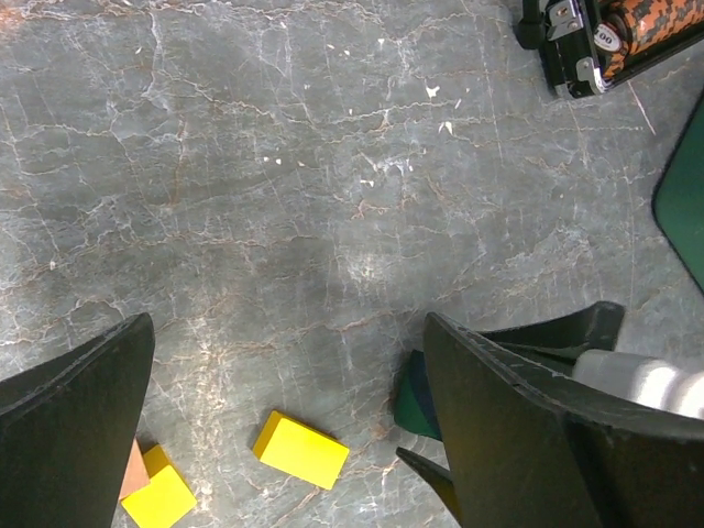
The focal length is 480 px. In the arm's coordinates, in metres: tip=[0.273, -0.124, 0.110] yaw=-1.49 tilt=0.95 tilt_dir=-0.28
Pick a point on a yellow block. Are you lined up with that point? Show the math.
Yellow block: at (294, 448)
Going straight down, the gripper lands at: (201, 300)
Error right in the image ≈ 0.047 m
Error up in the image ≈ -0.080 m
Image right, in the arm's axes = (cos(yaw), sin(yaw)) = (cos(-1.49), sin(-1.49)) = (0.081, -0.997)
Image up, in the arm's axes = (-sin(yaw), cos(yaw)) = (0.997, 0.081)
Move = error right × image right + error up × image up = 0.047 × (0.081, -0.997) + (-0.080) × (0.997, 0.081) = (-0.076, -0.053) m
New position = tip + move = (0.273, -0.124) + (-0.076, -0.053) = (0.197, -0.177) m
Distance to move = √((-0.076)² + (-0.053)²) = 0.093 m
Lined up (within 0.02 m)? 0.093 ≥ 0.02, so no
